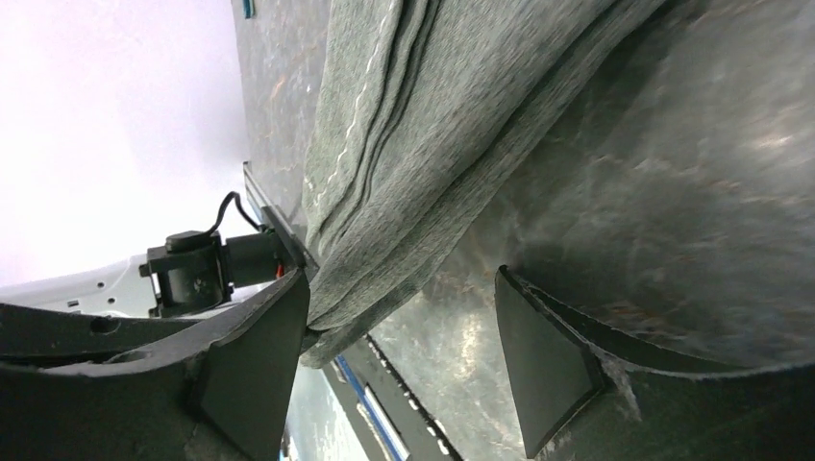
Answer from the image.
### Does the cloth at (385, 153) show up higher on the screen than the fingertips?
yes

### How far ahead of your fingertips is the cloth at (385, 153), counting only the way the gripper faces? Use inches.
3.1 in

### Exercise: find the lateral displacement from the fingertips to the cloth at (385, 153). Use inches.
left 0.3 in

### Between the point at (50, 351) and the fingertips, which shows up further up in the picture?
the fingertips

